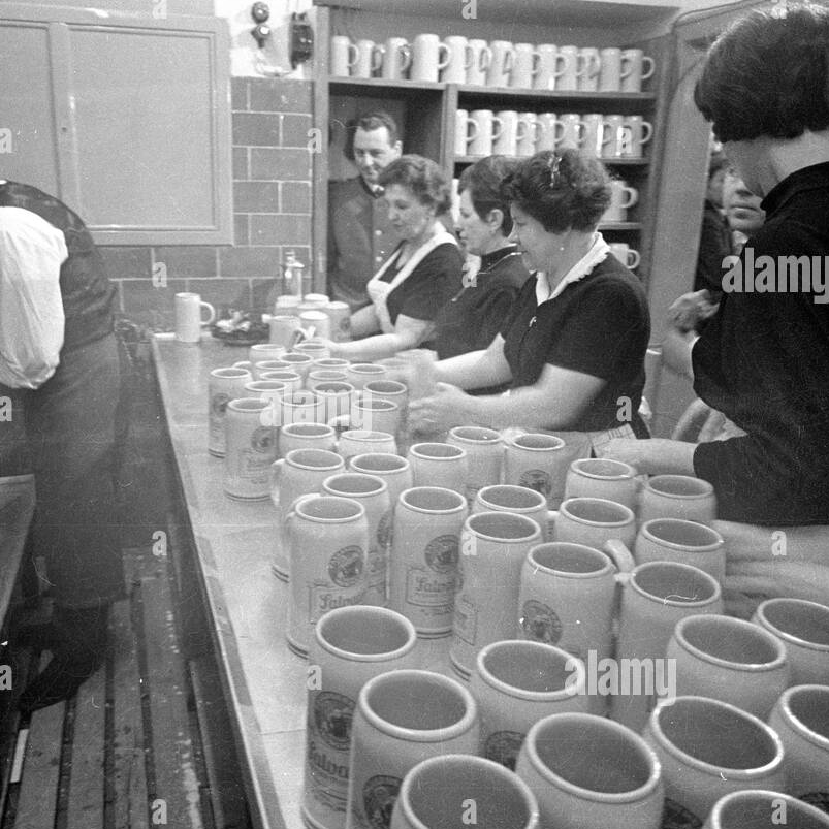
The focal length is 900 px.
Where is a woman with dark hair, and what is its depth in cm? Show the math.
Pixel: (799, 289)
Opposite edges: (795, 7), (799, 522)
Apparent span = √((799 − 795)² + (522 − 7)²) = 515 px
Physical span ≈ 74.9 cm
Distance from the camera = focal length × physical span / apparent span = 900 × 74.9 / 515 = 130.9 cm
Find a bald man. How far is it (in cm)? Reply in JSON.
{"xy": [37, 375], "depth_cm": 236.8}
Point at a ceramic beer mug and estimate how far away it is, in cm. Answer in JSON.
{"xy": [338, 700], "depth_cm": 91.8}
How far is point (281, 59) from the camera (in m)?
3.486
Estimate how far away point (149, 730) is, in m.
2.397
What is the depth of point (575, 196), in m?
1.851
